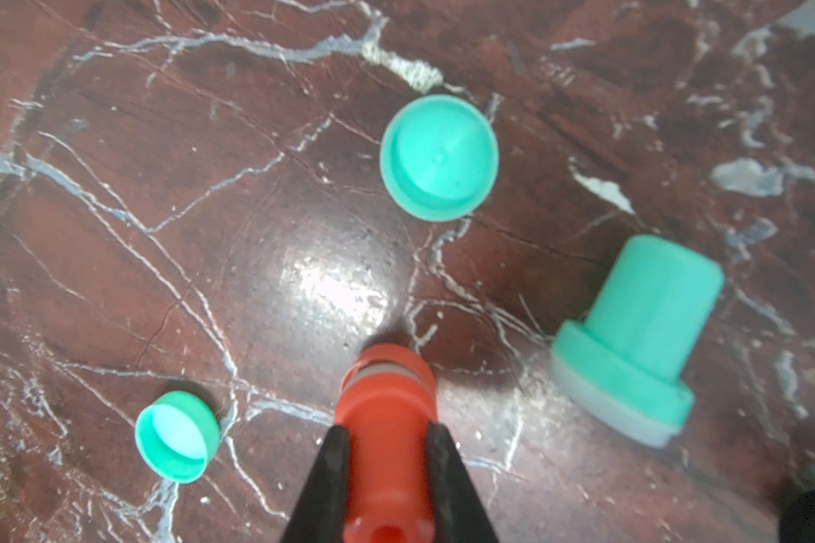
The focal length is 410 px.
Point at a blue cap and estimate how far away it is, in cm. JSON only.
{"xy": [440, 150], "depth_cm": 9.7}
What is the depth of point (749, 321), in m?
0.092
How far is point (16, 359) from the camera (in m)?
0.152
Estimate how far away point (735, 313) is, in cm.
9.2
